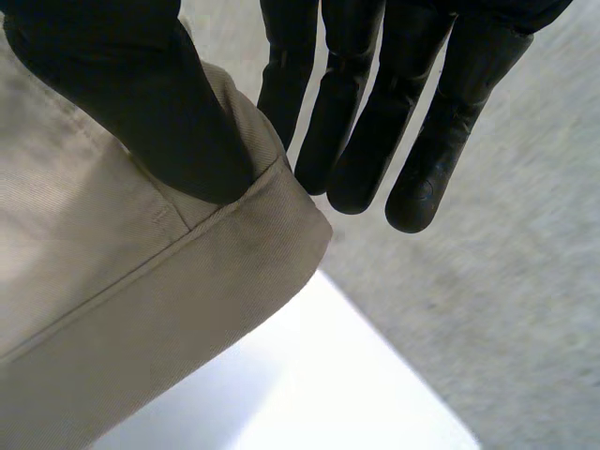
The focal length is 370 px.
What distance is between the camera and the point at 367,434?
1.518ft

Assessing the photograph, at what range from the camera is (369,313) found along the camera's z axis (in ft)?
2.242

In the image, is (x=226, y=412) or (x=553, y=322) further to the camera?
(x=553, y=322)

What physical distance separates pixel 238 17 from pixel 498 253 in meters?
0.632

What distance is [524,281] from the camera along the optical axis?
0.568 metres

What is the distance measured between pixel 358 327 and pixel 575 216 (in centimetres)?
37.0

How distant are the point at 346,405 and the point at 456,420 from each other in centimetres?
28.0

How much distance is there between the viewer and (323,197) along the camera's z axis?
691mm

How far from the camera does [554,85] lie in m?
0.517

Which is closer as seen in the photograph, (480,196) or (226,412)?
(226,412)

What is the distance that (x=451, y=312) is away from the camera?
2.040 feet

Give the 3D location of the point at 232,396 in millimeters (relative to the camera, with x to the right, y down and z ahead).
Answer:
(-67, 181, 382)

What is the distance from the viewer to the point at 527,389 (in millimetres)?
589

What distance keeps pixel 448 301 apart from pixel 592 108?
0.348 metres

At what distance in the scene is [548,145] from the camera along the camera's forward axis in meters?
0.529

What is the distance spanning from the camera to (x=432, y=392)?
2.122ft

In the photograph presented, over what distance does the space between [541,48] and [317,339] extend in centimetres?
52.5

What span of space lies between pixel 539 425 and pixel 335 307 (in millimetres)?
374

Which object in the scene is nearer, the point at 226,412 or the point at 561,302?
the point at 226,412

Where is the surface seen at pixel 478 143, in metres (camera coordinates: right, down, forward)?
(0.281, -0.121, 0.568)

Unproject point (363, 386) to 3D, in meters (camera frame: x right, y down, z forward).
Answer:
(0.096, 0.238, 0.530)
